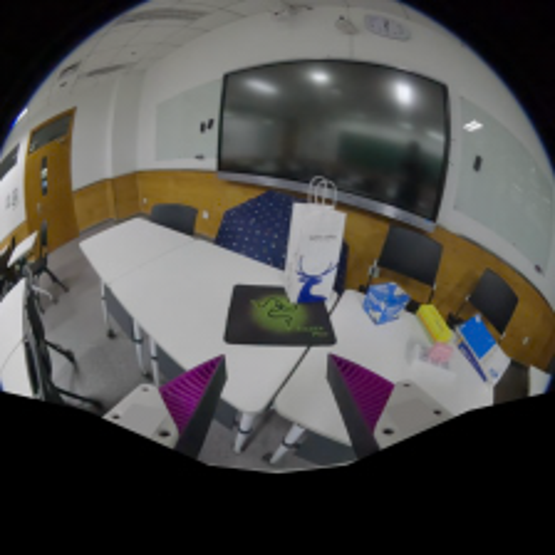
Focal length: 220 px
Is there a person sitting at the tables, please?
No, nobody is there.

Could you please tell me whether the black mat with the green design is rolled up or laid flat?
The mat is laid flat.

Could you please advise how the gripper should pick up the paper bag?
Grasp it gently by its twisted handles at the top and lift it straight up.

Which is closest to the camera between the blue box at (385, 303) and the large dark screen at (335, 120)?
the blue box

